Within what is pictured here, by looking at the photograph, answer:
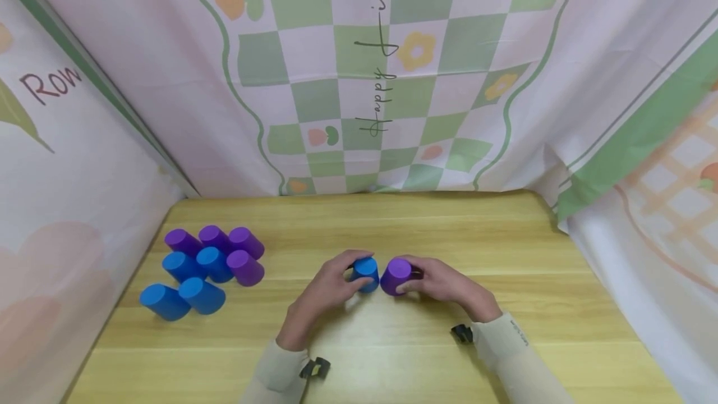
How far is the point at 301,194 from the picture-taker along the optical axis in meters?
0.770

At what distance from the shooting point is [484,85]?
0.470 metres

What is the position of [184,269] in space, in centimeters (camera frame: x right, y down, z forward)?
(-31.6, 14.8, 52.5)

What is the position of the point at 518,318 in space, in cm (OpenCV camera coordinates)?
(33.5, 25.0, 51.9)

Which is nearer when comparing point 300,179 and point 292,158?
point 292,158

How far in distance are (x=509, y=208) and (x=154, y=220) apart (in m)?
0.900

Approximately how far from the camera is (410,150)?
616mm

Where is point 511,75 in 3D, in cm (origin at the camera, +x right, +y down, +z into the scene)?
(29.0, -24.5, 46.8)

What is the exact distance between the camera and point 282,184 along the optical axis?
72.7 centimetres

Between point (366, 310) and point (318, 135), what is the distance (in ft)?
1.350

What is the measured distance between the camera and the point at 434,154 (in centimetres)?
63.6

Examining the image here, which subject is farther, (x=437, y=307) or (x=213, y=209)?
(x=213, y=209)

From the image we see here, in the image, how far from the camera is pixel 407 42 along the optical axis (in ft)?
1.333

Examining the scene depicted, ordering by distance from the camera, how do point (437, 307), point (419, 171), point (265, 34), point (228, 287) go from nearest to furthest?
point (265, 34) → point (437, 307) → point (228, 287) → point (419, 171)

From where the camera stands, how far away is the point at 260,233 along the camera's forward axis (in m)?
0.674

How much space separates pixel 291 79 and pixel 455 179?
0.444 meters

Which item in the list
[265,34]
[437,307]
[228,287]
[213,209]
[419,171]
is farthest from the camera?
[213,209]

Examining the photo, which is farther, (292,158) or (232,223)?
(232,223)

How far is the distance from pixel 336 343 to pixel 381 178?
0.438 m

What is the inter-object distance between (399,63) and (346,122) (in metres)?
0.327

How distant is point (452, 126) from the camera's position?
0.560 m

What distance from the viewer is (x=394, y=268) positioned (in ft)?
1.650

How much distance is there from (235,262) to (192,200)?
0.357 metres
